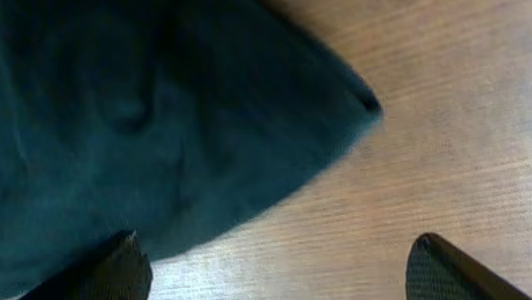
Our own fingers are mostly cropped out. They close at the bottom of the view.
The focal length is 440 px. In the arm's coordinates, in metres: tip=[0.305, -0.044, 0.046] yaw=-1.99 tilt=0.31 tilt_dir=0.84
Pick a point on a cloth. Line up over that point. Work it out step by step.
Cloth: pixel (92, 100)
Where the gripper would land: (327, 182)
Gap right in the image ~ -0.079 m
Gap up in the image ~ 0.026 m
Image right, in the arm's axes = (cos(yaw), sin(yaw)) = (cos(-1.99), sin(-1.99)) = (-0.407, -0.913)
Image up, in the arm's axes = (-sin(yaw), cos(yaw)) = (0.913, -0.407)
Move = gap right * image right + gap up * image up = -0.079 * (-0.407, -0.913) + 0.026 * (0.913, -0.407) = (0.056, 0.062) m
New position = tip + move = (0.305, -0.044) + (0.056, 0.062) = (0.361, 0.018) m
Distance to move = sqrt(0.056**2 + 0.062**2) = 0.084 m
Lined up already (within 0.02 m)? 0.084 >= 0.02, so no
